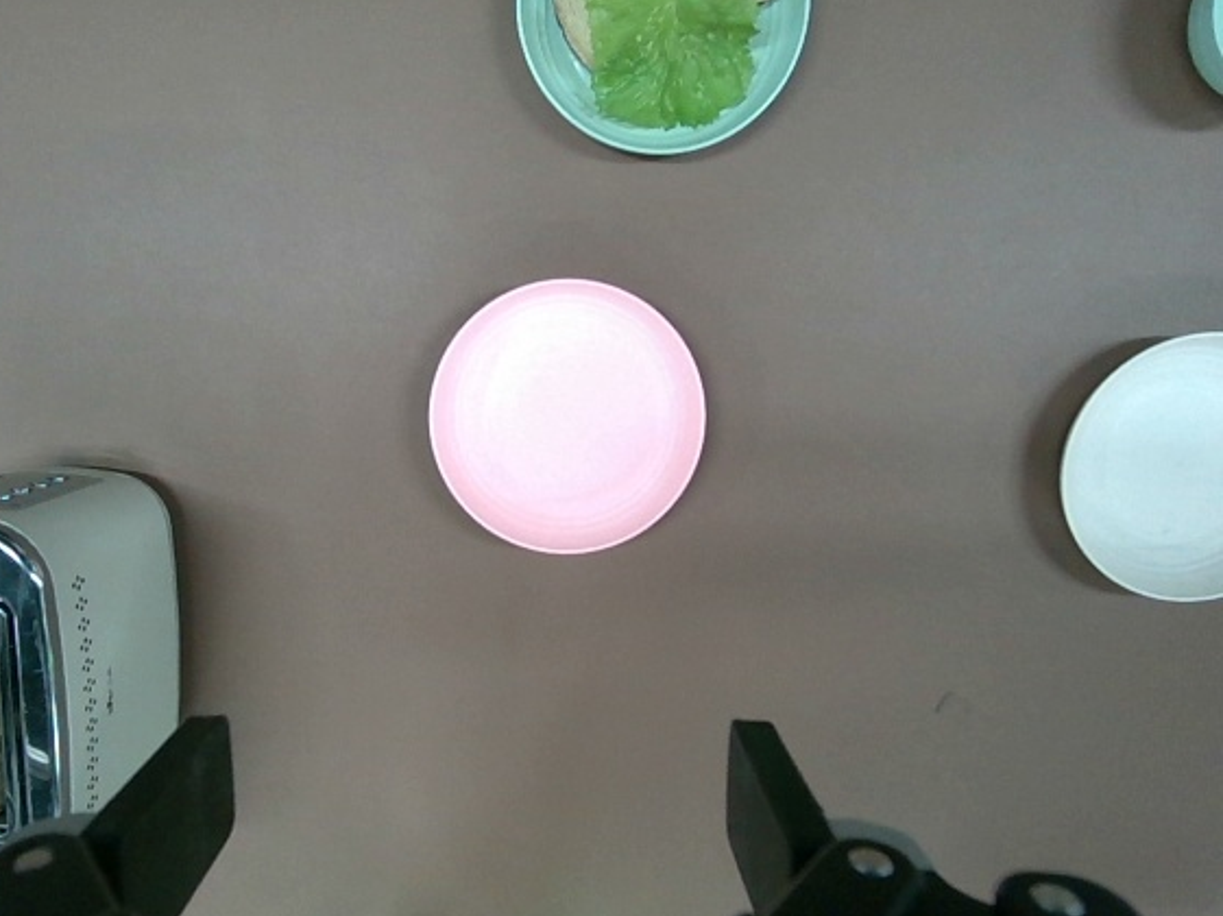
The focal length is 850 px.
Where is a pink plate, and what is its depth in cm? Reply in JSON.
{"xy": [570, 419], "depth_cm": 62.8}
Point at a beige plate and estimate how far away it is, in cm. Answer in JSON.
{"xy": [1149, 469], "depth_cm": 60.8}
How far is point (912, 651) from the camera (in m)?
0.651
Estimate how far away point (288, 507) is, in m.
0.645
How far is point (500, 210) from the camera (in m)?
0.609
